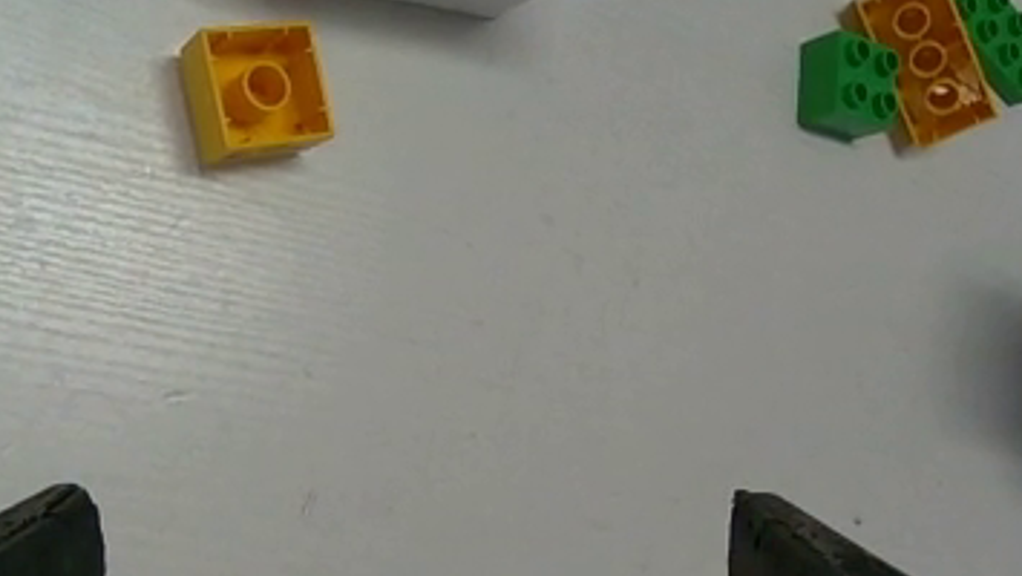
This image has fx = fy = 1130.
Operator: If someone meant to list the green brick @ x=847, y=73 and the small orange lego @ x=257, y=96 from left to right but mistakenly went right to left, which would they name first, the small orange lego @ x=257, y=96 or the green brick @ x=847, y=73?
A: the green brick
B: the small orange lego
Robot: A
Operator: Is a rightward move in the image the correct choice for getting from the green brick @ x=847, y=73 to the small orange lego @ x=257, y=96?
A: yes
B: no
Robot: B
